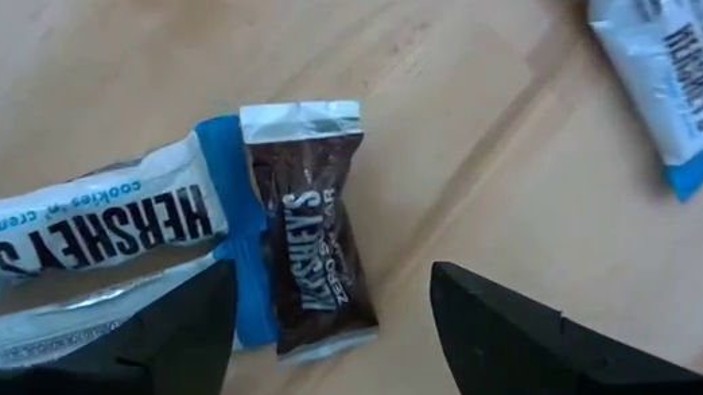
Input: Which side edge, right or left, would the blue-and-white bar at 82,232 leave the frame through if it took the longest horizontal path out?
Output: right
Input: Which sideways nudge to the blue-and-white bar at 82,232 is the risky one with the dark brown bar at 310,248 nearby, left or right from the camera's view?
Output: right
